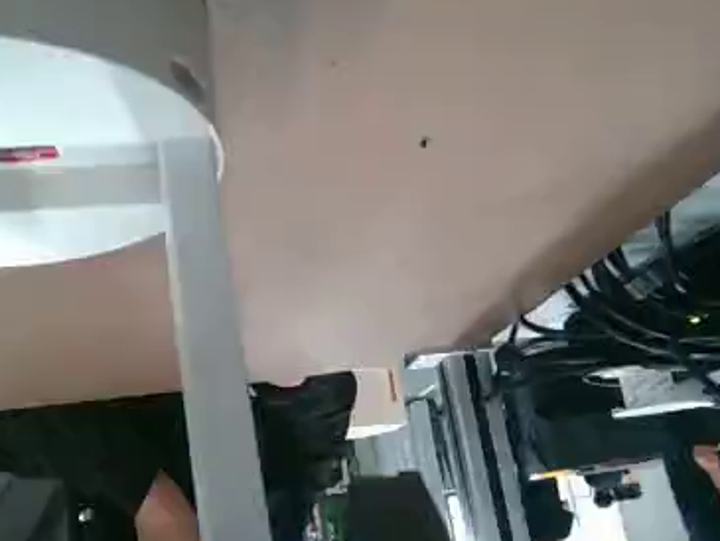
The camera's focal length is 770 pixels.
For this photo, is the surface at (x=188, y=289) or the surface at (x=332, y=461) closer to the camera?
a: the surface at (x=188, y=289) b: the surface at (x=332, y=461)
a: the surface at (x=188, y=289)
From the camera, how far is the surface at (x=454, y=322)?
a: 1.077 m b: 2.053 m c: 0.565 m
c: 0.565 m
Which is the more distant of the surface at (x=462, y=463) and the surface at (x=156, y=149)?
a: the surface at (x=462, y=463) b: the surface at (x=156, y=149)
a: the surface at (x=462, y=463)
